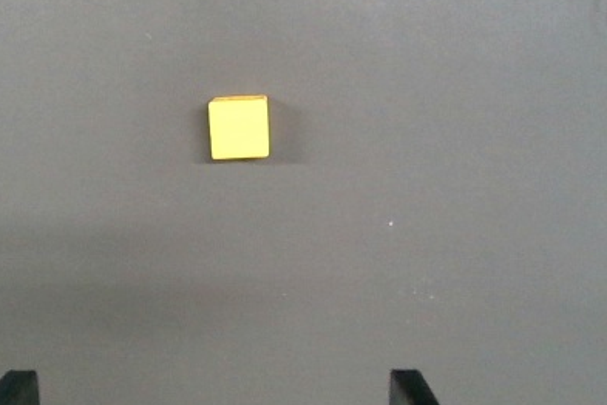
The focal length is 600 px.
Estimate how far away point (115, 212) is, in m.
0.581
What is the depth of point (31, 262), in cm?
59.3
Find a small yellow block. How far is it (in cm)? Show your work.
Position in the image: (240, 116)
Opposite edges: (237, 96), (240, 157)
Span in pixels = √((240 - 237)² + (157 - 96)²) = 61 px
Real span ≈ 5.2 cm
Distance from the camera = focal length × real span / span in pixels = 600 × 5.2 / 61 = 51.1 cm
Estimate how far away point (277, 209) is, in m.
0.574
